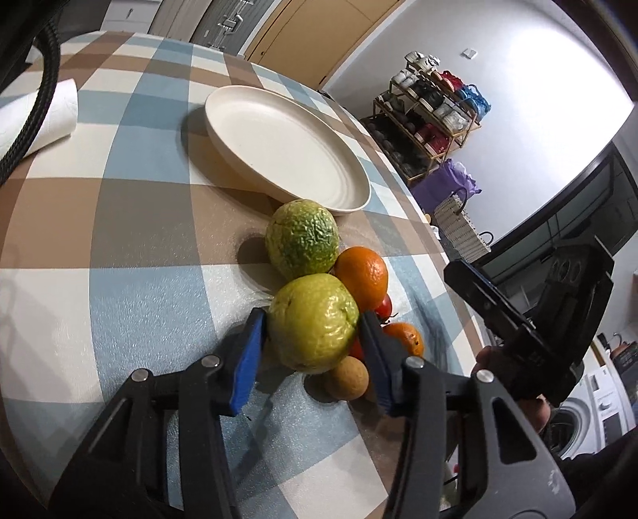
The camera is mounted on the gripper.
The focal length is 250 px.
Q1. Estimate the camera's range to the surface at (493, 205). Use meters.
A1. 1.287 m

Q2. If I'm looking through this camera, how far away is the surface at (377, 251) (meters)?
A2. 0.247 m

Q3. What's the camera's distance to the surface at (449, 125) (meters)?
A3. 1.185 m

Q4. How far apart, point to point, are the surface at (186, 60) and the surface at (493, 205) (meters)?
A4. 1.746 m

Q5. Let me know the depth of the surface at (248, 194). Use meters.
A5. 0.179 m

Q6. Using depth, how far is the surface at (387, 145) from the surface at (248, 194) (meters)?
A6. 1.613 m

